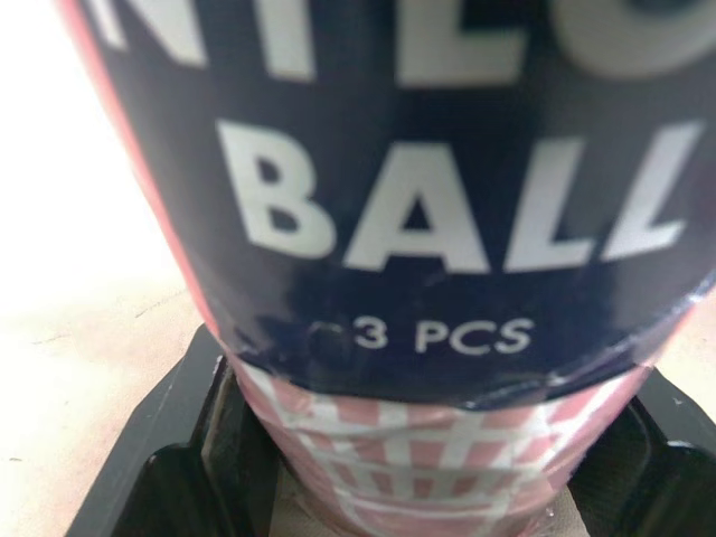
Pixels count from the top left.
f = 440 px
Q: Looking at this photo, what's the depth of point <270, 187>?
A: Point <270, 187> sits about 3.9 cm away.
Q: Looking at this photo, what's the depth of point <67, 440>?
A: Point <67, 440> sits about 9.0 cm away.
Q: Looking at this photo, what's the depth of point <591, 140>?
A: Point <591, 140> sits about 3.5 cm away.
